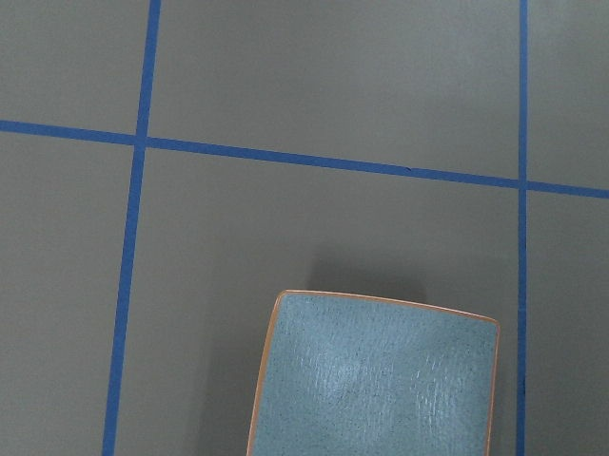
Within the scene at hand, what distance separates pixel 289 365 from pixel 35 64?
356mm

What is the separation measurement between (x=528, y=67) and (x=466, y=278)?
25.7 centimetres

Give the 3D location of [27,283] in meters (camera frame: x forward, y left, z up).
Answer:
(0.386, 0.243, -0.047)

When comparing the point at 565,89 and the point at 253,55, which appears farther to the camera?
the point at 565,89

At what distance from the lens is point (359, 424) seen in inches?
14.84

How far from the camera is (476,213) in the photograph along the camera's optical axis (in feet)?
1.570

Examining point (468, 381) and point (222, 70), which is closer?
point (468, 381)

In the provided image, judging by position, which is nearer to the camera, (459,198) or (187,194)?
(187,194)

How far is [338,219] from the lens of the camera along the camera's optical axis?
44.7 centimetres

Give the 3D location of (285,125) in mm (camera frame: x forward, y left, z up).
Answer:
(445, 19, 105)

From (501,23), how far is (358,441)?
474mm

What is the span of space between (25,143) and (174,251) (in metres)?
0.163

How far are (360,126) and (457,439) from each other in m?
0.311

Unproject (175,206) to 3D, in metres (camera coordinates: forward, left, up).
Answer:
(0.417, 0.122, 0.022)

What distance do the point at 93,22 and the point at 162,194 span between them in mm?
176

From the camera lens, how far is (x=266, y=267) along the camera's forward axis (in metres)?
0.429

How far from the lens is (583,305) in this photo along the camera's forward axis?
495 millimetres

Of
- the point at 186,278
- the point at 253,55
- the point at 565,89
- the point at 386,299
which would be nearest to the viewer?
the point at 386,299

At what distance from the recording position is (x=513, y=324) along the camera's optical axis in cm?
47.6

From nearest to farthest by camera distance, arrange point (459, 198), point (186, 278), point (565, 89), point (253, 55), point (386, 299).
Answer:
1. point (386, 299)
2. point (186, 278)
3. point (253, 55)
4. point (459, 198)
5. point (565, 89)

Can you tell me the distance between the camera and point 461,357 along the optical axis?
0.400 m

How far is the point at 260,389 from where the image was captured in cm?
36.0

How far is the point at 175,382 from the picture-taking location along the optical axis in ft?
1.322
